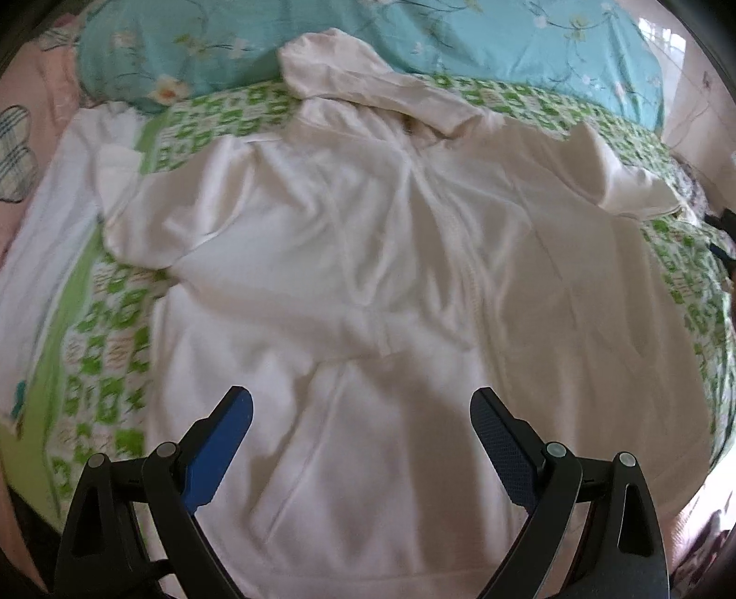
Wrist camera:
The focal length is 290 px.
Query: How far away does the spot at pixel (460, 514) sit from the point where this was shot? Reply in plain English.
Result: The estimated depth of the spot at pixel (460, 514) from the camera is 0.142m.
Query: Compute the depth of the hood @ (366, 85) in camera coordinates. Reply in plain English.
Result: Along the camera's viewing axis, the hood @ (366, 85) is 0.350m out.
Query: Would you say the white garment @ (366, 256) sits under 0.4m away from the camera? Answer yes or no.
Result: Yes
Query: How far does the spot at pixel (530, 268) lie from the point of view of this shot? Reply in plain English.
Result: The camera is separated from the spot at pixel (530, 268) by 0.243m.
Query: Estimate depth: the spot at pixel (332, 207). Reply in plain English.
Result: In this image, the depth of the spot at pixel (332, 207) is roughly 0.272m.
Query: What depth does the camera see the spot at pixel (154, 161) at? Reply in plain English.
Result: The z-distance from the camera to the spot at pixel (154, 161) is 0.342m.
